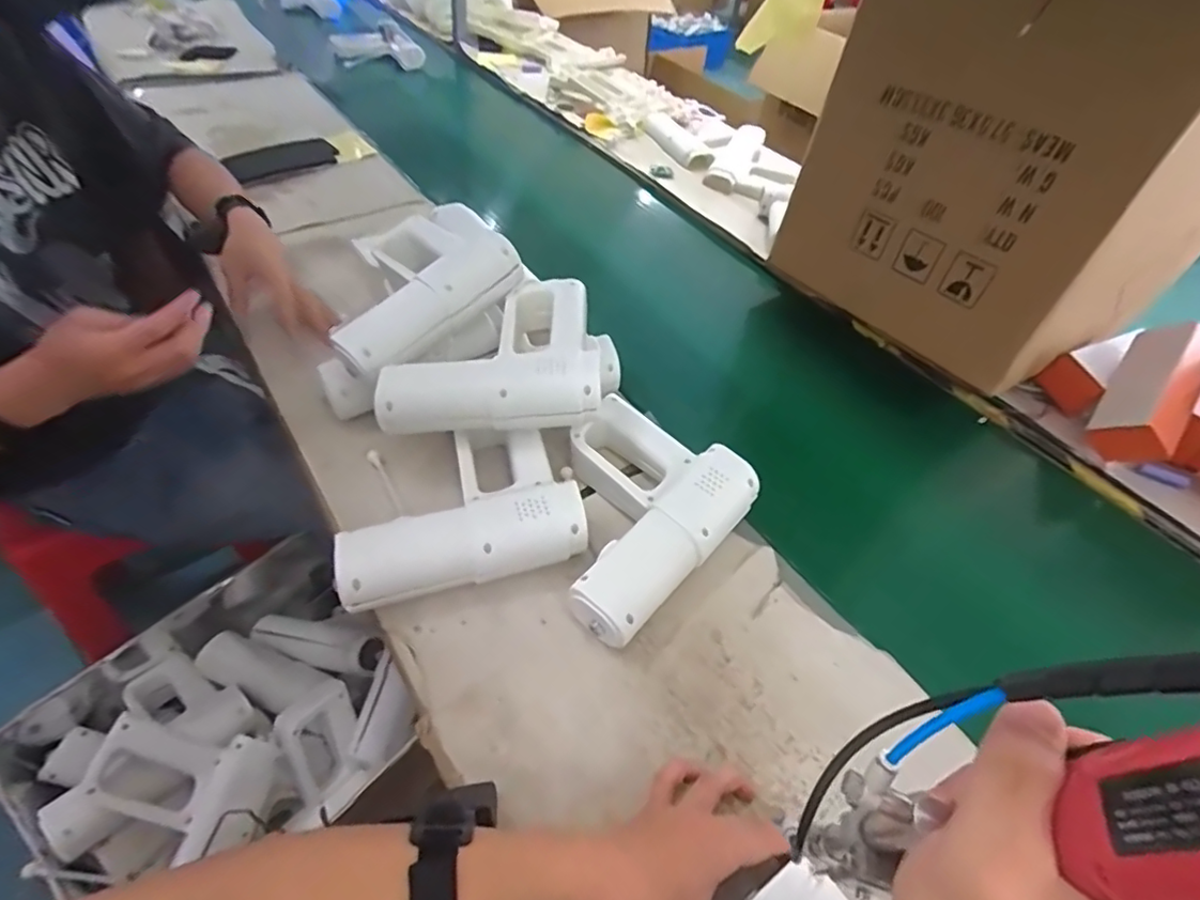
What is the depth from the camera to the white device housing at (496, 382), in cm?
61.1
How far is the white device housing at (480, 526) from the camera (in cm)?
54.2
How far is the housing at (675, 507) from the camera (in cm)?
55.6
